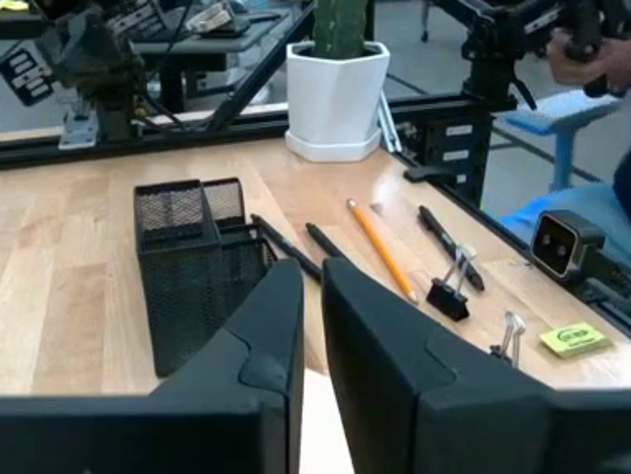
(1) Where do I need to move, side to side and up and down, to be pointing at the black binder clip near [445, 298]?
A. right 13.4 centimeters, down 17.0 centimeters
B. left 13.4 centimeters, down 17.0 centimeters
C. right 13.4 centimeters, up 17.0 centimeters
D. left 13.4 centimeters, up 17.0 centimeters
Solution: A.
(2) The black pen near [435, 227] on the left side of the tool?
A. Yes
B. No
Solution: B.
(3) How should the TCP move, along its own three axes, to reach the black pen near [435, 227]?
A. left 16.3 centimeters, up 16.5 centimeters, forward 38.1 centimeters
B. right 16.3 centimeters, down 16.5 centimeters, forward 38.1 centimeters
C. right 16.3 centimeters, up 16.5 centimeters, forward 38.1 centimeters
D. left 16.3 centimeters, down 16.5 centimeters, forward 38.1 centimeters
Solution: B.
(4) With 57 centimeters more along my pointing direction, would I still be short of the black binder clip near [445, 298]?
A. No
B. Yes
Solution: A.
